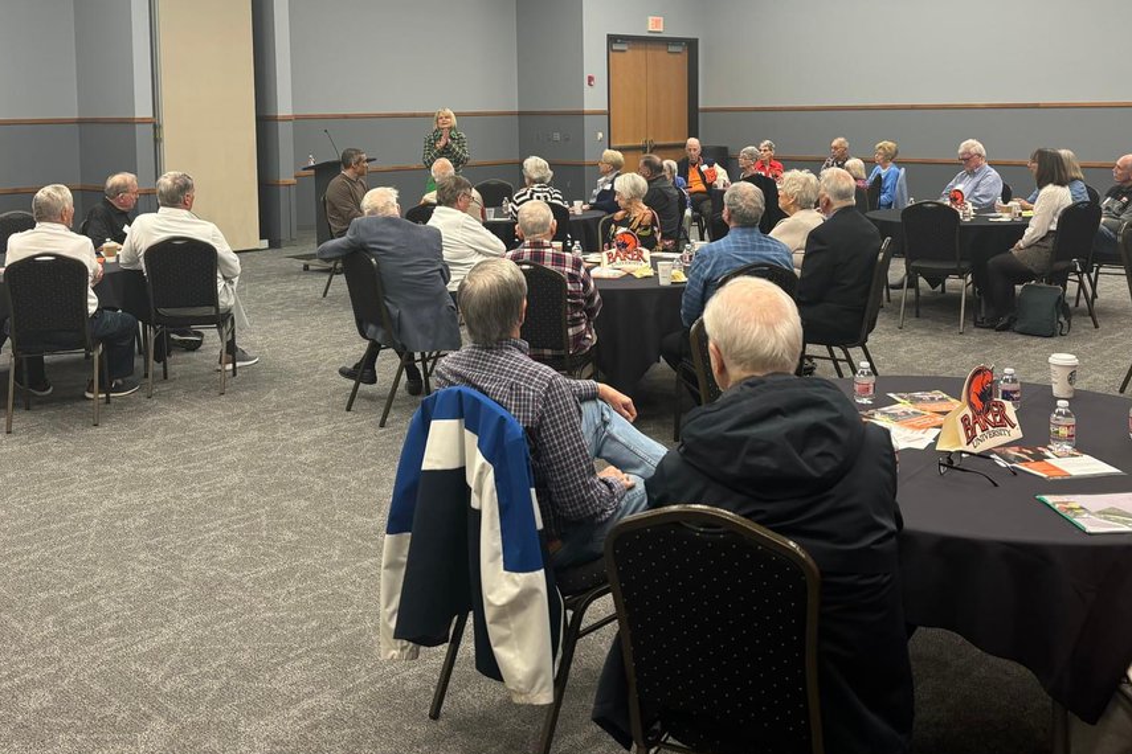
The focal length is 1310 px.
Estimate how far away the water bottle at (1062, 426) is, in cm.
347.9
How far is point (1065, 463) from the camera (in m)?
3.33
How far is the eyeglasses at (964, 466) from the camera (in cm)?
329.3
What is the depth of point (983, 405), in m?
3.41
